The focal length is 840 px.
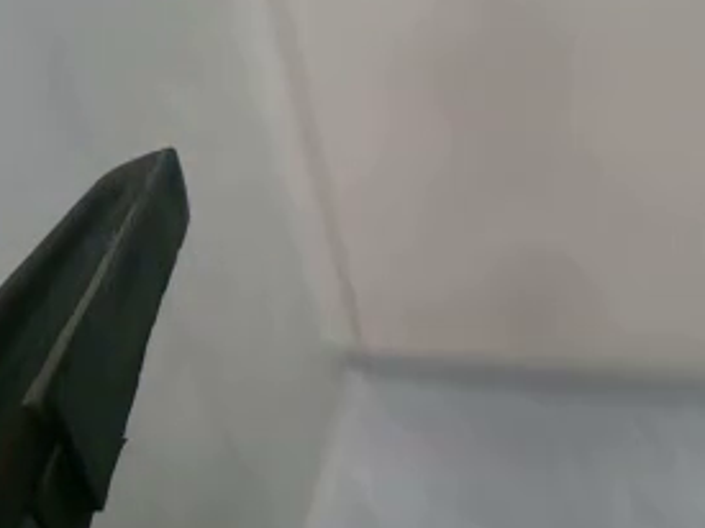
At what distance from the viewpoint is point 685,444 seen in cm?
88.8

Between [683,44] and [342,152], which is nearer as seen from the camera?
[683,44]

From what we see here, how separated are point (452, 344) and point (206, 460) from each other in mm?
305

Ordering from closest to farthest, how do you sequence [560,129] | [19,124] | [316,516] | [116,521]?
[19,124]
[116,521]
[560,129]
[316,516]

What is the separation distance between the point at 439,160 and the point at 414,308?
0.663 ft

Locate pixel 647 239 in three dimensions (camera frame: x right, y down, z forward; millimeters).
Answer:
(254, -21, 698)

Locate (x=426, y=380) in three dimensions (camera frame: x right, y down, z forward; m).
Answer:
(0.090, 0.137, 0.995)

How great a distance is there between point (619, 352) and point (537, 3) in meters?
0.393

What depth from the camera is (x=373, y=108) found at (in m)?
0.666

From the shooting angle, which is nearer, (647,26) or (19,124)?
(19,124)

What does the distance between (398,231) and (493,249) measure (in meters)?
0.088

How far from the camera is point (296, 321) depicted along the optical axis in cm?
81.2

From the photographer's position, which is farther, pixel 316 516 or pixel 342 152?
pixel 316 516

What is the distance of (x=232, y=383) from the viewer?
68.8cm

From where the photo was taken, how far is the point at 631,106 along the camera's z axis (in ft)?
1.984

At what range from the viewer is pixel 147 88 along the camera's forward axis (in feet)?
1.720

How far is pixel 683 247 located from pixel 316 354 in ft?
1.259

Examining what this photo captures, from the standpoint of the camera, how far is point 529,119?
637mm

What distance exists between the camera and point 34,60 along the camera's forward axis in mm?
431

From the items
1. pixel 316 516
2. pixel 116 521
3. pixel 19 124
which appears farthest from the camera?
pixel 316 516

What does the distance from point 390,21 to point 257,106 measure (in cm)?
12.9

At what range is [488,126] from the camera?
651 millimetres

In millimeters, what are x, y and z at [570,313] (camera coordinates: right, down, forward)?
(209, 48, 790)
